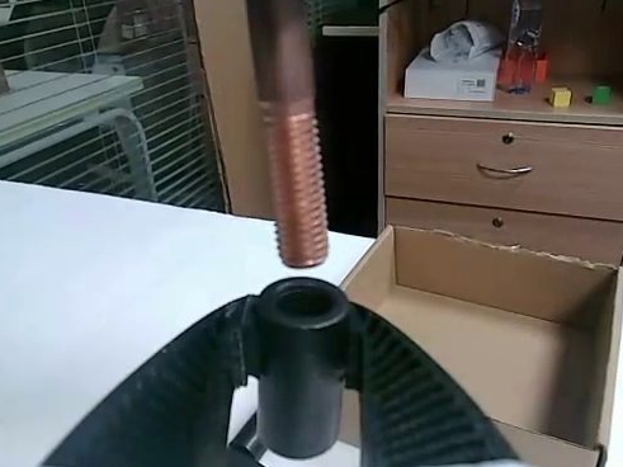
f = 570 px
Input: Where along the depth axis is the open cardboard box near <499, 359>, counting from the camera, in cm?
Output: 35.7 cm
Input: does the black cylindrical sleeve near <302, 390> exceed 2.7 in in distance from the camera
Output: yep
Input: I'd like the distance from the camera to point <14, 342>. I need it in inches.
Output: 15.8 in
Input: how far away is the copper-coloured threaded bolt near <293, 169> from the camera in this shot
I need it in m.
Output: 0.117 m
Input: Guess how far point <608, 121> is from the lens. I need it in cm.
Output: 102.6 cm
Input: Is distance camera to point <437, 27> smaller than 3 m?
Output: yep
